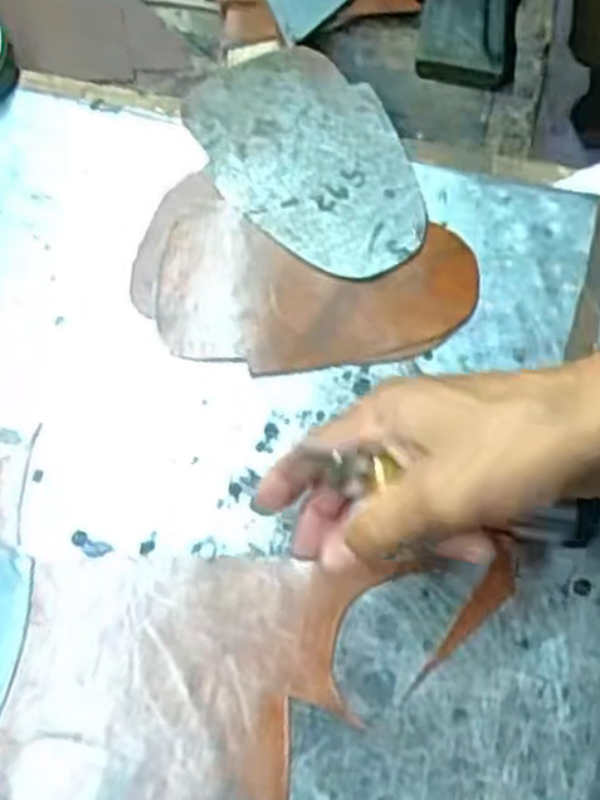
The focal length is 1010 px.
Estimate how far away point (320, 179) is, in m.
0.54
